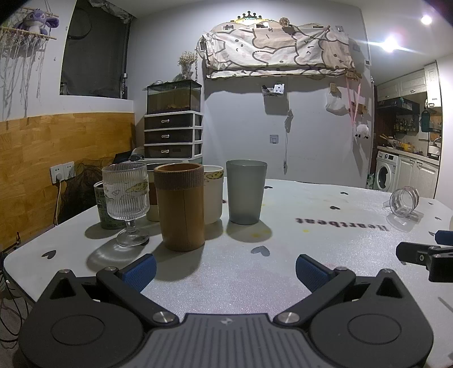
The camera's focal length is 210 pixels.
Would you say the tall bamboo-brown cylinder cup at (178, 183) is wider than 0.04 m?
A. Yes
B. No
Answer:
A
